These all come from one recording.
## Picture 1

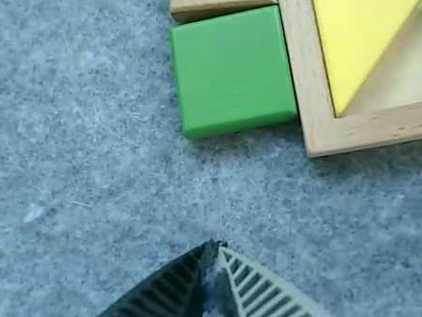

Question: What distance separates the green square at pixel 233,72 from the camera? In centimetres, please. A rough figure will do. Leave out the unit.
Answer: 13

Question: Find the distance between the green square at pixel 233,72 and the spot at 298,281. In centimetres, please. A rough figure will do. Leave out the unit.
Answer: 7

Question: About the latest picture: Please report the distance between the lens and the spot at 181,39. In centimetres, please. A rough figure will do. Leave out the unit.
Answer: 14

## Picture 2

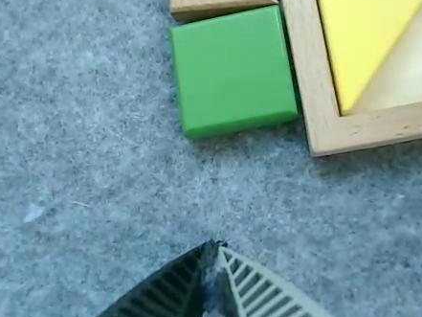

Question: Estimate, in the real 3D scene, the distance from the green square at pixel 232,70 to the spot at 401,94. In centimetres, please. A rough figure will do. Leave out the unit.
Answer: 5

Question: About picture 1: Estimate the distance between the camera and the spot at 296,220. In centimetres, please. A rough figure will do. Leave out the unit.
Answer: 13

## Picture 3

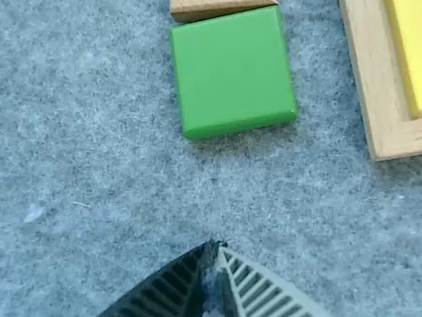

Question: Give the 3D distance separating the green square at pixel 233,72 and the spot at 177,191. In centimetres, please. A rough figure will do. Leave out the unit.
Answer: 4

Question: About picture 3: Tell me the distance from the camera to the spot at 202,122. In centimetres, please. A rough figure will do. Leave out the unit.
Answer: 13

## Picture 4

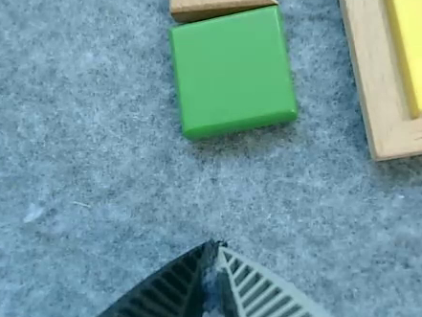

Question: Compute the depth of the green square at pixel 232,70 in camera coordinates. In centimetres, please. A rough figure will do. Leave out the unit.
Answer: 13

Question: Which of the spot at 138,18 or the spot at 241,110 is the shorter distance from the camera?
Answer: spot at 241,110

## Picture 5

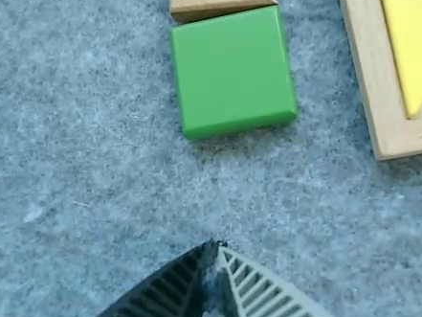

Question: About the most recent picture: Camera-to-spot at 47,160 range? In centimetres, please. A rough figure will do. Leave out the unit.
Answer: 15

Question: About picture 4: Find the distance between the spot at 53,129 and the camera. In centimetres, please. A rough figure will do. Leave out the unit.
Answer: 15

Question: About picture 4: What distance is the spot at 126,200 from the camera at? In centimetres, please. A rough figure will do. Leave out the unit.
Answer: 14

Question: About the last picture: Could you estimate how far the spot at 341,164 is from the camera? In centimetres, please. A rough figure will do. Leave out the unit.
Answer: 13

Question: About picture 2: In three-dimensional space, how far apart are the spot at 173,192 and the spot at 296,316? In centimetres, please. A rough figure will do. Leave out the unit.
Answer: 6

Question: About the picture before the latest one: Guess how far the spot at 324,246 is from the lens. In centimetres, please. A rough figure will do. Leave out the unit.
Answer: 13

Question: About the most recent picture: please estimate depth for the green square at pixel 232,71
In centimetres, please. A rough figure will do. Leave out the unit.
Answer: 13

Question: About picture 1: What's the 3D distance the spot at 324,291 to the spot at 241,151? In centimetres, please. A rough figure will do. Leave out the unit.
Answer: 5

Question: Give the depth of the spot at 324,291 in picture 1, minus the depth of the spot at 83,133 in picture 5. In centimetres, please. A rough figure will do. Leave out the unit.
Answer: -2

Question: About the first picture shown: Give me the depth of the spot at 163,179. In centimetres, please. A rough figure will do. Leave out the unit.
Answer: 14

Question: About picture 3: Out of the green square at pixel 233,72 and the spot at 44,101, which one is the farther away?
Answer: spot at 44,101

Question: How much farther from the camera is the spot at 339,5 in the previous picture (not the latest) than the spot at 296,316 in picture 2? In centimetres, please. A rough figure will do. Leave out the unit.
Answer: 5

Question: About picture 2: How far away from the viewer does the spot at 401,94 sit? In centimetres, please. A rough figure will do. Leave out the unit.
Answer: 12

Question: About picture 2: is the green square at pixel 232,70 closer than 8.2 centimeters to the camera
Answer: no

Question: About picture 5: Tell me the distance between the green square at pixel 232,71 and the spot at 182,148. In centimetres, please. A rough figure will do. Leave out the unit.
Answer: 3

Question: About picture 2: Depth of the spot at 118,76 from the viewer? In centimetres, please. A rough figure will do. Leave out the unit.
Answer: 15

